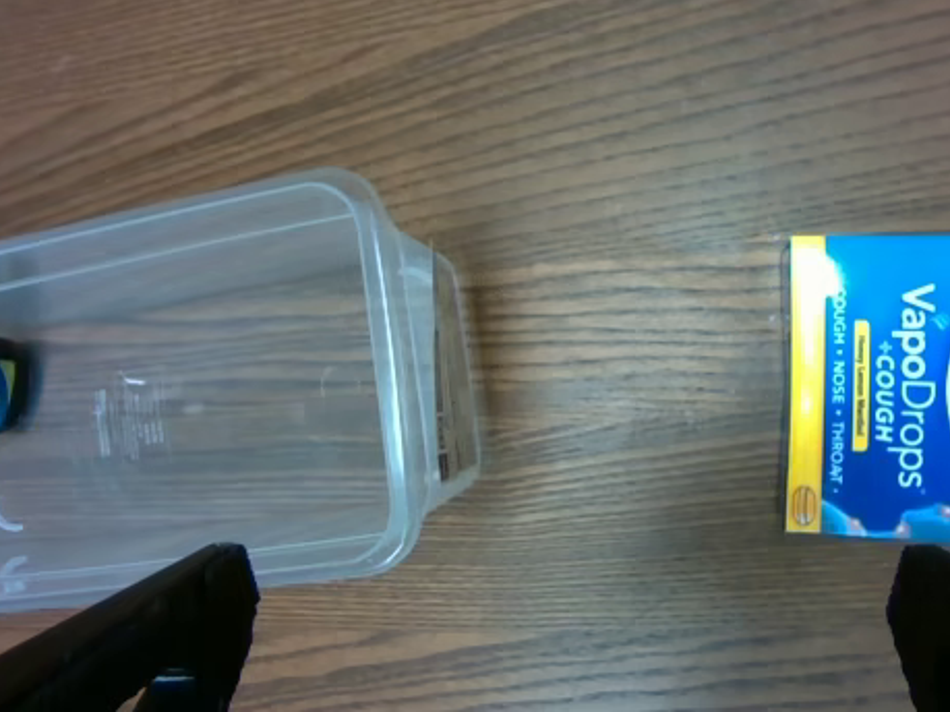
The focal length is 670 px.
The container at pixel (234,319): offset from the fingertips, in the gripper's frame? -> 6.6 in to the left, 2.4 in down, 9.4 in forward
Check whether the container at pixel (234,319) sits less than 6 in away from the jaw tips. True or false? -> false
